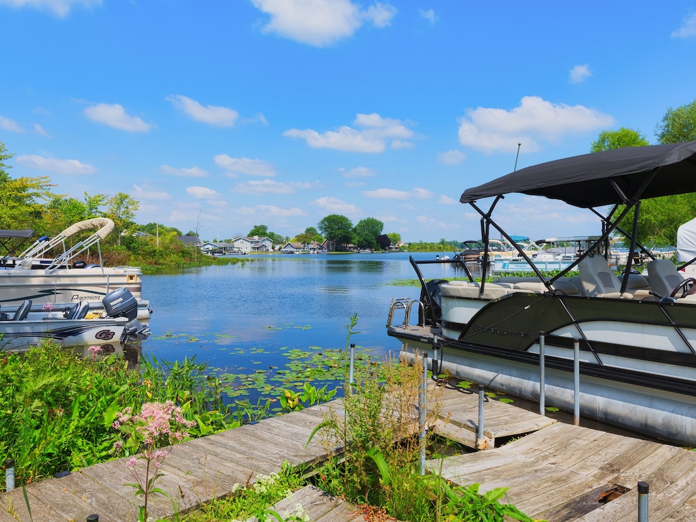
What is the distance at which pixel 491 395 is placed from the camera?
7273 millimetres

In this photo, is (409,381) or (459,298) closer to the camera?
(409,381)

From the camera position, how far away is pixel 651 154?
5.56m

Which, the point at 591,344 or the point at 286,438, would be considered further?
the point at 591,344

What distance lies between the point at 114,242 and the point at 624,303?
53.3 metres

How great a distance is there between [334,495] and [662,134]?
43.9 meters

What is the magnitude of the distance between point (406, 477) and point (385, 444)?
0.32 meters

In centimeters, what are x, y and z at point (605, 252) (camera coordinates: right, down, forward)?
(511, -16, 946)

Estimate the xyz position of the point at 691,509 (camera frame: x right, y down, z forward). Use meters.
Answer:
(2.52, 1.83, 3.51)

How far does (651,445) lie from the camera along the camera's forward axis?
186 inches

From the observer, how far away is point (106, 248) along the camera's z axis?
4433 centimetres

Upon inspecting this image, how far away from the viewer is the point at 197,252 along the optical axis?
7142 centimetres

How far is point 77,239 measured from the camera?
125ft

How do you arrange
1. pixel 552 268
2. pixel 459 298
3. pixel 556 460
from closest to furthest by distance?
pixel 556 460, pixel 459 298, pixel 552 268

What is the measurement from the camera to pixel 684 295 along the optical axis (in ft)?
19.0

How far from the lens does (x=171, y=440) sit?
4307 mm

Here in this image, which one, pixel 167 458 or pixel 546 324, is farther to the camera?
pixel 546 324

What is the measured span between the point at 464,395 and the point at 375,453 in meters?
3.34

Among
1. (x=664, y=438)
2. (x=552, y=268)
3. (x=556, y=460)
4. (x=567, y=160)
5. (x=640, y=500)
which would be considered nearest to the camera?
(x=640, y=500)

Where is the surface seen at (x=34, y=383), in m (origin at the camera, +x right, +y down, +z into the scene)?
(-3.24, 1.27, 4.90)

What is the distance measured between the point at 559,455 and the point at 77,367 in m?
6.60

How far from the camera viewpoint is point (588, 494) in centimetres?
374

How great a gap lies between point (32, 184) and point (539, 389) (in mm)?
36217
